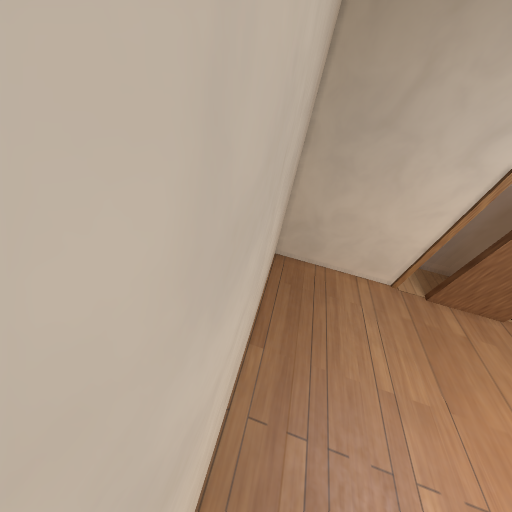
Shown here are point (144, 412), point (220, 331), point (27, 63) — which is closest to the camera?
point (27, 63)

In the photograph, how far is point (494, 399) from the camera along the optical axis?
1428 mm

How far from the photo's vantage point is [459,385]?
1.47 m

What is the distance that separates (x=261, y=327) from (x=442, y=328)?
1.89 m

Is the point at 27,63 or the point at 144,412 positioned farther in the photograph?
the point at 144,412

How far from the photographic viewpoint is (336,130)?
55.25 inches

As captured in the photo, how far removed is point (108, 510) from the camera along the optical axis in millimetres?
94

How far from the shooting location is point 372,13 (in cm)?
102.8

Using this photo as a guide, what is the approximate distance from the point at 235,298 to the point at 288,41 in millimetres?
319

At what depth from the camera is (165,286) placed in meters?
0.09

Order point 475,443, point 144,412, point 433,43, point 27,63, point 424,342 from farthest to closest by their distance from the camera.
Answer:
point 424,342 > point 475,443 > point 433,43 > point 144,412 > point 27,63

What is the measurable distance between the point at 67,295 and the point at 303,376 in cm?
167.1

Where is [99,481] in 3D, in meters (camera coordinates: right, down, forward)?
(-0.070, 0.100, 0.080)

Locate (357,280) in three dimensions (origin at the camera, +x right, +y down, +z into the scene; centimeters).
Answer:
(124.4, 30.0, 220.0)

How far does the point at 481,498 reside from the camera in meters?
1.04

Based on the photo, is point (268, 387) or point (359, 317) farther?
point (359, 317)

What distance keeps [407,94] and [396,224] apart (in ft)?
3.29

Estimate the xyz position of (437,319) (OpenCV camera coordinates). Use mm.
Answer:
(1946, 681, 1924)

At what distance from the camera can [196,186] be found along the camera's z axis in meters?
0.09

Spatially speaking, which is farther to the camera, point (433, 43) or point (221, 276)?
point (433, 43)

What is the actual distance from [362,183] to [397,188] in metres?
0.28

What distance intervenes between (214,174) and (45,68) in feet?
0.25

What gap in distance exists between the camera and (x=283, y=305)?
1.81 meters
